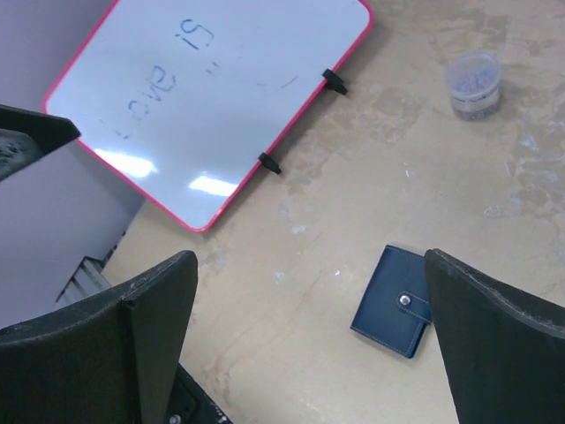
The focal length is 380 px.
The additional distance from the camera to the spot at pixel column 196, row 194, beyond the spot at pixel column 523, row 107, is 0.158 m.
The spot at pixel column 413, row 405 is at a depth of 0.372 m.
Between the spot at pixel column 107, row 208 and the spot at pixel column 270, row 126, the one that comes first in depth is the spot at pixel column 270, row 126.
